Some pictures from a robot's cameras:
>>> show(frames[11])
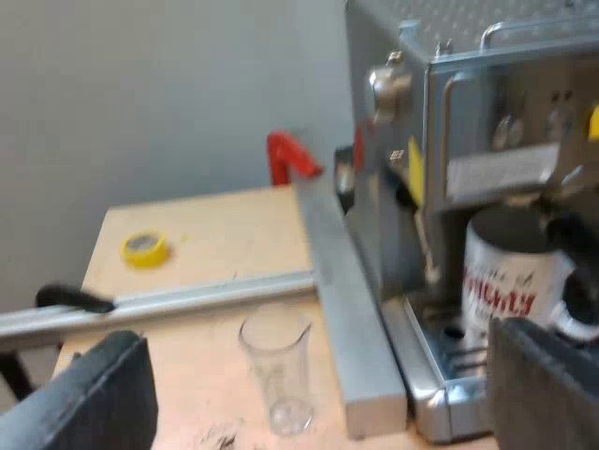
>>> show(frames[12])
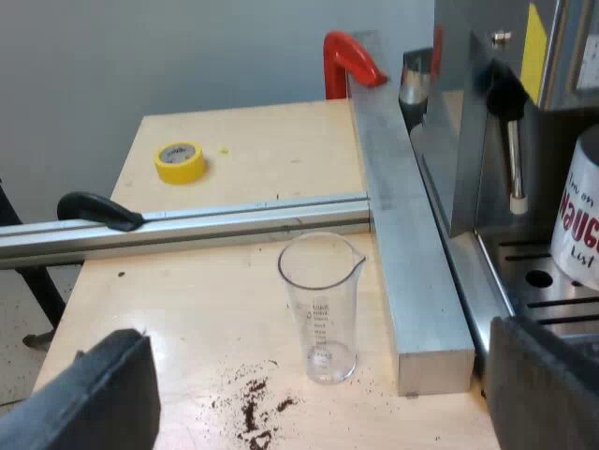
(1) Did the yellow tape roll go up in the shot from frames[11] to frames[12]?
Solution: yes
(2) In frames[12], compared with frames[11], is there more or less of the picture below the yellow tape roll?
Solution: more
